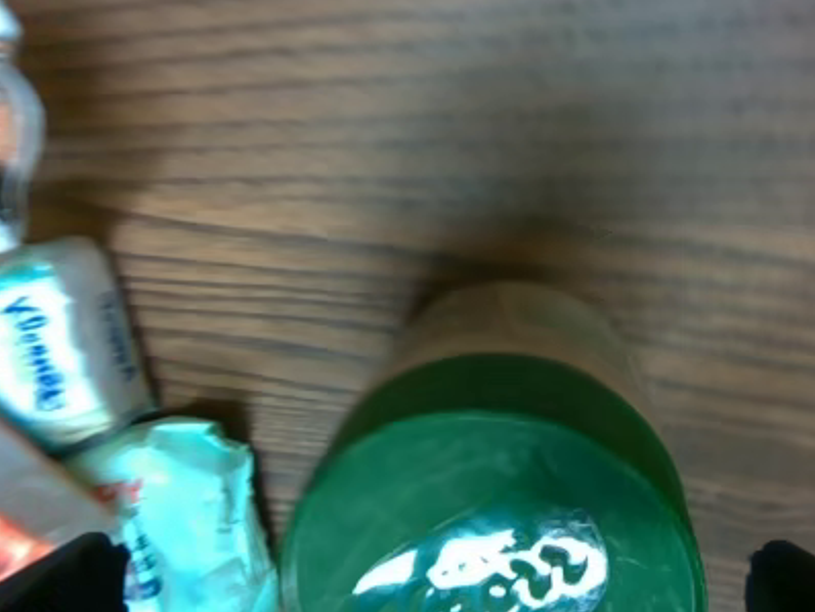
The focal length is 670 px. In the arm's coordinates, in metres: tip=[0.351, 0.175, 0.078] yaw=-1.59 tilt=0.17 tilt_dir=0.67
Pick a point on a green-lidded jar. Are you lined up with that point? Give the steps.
Green-lidded jar: at (492, 574)
Where the gripper would land: (451, 572)
Error right in the image: about 0.006 m
Error up in the image: about 0.000 m
Image right, in the arm's axes = (cos(yaw), sin(yaw)) = (cos(-1.59), sin(-1.59)) = (-0.019, -1.000)
Image up, in the arm's axes = (-sin(yaw), cos(yaw)) = (1.000, -0.019)
Move = error right * image right + error up * image up = 0.006 * (-0.019, -1.000) + 0.000 * (1.000, -0.019) = (0.000, -0.006) m
Goal = tip + move = (0.351, 0.175) + (0.000, -0.006) = (0.351, 0.169) m
Distance to move = sqrt(0.000^2 + (-0.006)^2) = 0.006 m
Lined up (within 0.02 m)? 0.006 < 0.02, so yes
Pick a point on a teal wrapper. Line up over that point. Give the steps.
Teal wrapper: at (164, 471)
Where the gripper would land: (451, 572)
Error right in the image: about -0.084 m
Error up in the image: about -0.027 m, ignoring height (the point only appears above the landing spot because of the viewpoint)
Image right, in the arm's axes = (cos(yaw), sin(yaw)) = (cos(-1.59), sin(-1.59)) = (-0.019, -1.000)
Image up, in the arm's axes = (-sin(yaw), cos(yaw)) = (1.000, -0.019)
Move = error right * image right + error up * image up = -0.084 * (-0.019, -1.000) + (-0.027) * (1.000, -0.019) = (-0.025, 0.085) m
Goal = tip + move = (0.351, 0.175) + (-0.025, 0.085) = (0.326, 0.260) m
Distance to move = sqrt((-0.025)^2 + 0.085^2) = 0.089 m
Lined up before the move (within 0.02 m)? 0.089 >= 0.02, so no
